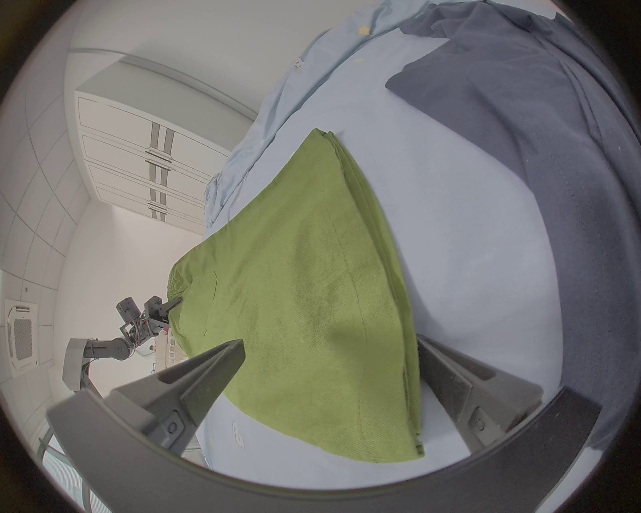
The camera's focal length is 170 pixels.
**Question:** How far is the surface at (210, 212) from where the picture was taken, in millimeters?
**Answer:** The surface at (210, 212) sits about 795 millimetres away.

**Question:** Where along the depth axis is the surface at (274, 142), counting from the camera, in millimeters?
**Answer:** It's roughly 374 millimetres from the lens.

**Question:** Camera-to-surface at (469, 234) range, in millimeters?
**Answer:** Roughly 64 millimetres from the viewpoint.

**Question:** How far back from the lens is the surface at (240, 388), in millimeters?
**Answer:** The surface at (240, 388) sits about 132 millimetres away.

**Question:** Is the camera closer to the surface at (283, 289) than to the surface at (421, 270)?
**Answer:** No

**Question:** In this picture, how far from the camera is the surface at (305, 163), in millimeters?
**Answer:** Somewhere near 169 millimetres.

